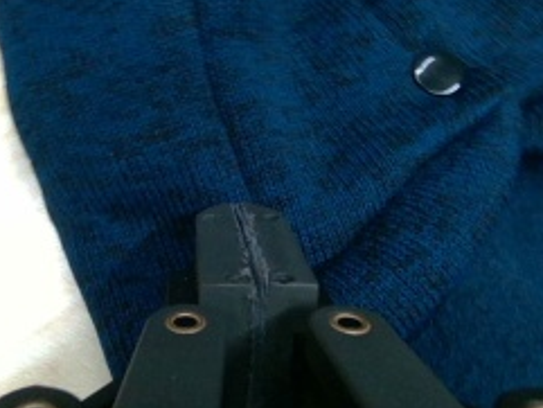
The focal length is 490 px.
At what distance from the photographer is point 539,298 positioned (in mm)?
105

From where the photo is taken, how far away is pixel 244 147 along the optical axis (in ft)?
0.329

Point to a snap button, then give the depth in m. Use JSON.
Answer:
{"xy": [440, 77], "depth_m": 0.121}

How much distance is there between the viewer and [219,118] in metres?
0.102

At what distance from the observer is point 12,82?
0.109 m

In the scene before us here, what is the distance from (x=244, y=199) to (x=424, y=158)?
39mm

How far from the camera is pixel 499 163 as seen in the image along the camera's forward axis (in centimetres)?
10.9

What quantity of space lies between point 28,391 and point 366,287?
0.061 m

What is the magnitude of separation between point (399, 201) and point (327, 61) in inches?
1.62

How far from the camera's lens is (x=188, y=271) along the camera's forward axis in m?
0.087

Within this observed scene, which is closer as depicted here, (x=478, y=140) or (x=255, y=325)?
(x=255, y=325)

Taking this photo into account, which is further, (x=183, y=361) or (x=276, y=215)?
(x=276, y=215)

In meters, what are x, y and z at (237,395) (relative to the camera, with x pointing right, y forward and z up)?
(-0.006, 0.079, -0.031)

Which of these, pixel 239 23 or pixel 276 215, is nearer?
pixel 276 215

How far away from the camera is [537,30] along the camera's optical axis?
0.144 metres

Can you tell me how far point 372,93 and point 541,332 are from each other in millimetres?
59

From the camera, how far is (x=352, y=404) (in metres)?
0.059

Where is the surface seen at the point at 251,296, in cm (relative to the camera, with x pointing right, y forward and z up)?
(-0.3, 7.6, -1.4)
